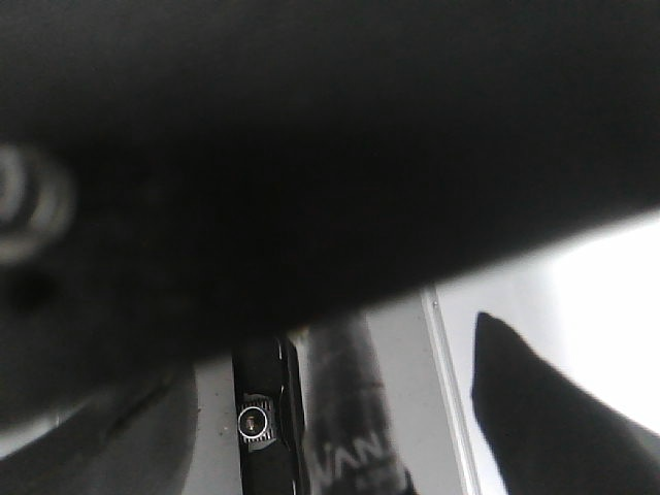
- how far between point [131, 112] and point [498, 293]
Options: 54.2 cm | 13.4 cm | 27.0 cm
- 27.0 cm
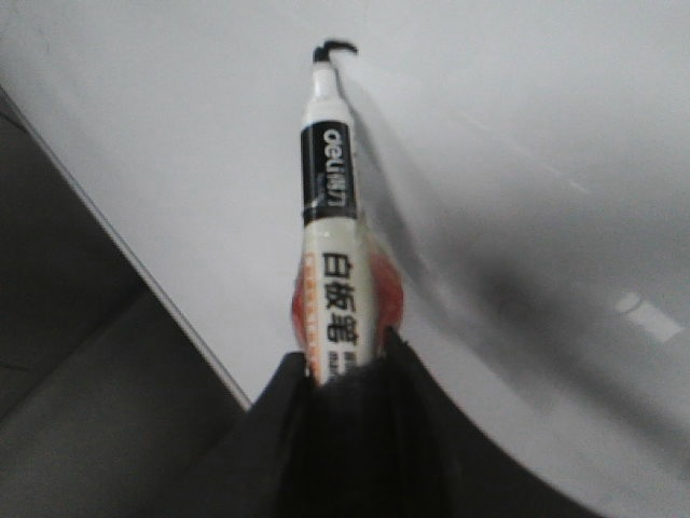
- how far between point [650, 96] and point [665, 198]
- 2.0 cm
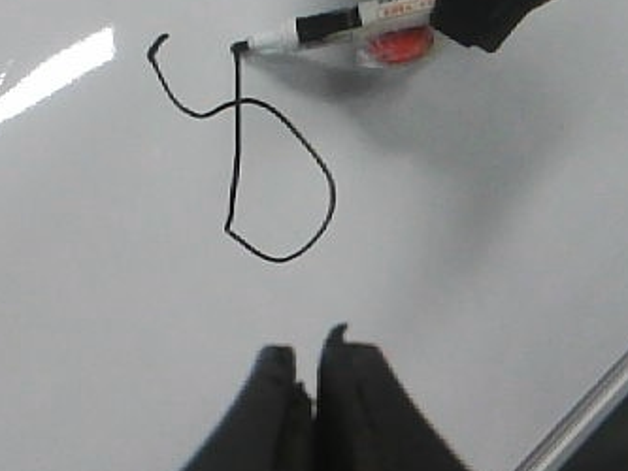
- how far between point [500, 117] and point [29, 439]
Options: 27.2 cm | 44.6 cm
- 27.2 cm
